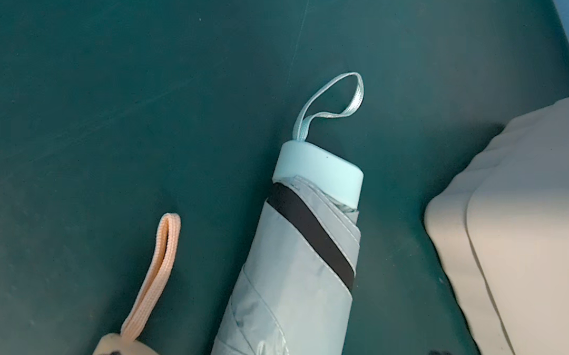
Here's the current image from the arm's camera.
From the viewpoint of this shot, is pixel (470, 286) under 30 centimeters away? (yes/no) yes
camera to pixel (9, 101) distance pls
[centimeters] From the viewpoint of this photo, pixel (9, 101) is 14 centimeters away.
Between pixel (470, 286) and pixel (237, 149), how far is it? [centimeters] The distance from pixel (237, 149) to pixel (470, 286) is 18 centimeters.
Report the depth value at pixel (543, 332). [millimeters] Pixel (543, 332) is at a depth of 214 millimeters.
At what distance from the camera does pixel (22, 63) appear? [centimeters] Pixel (22, 63) is at a depth of 15 centimeters.
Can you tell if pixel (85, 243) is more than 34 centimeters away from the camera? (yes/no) no
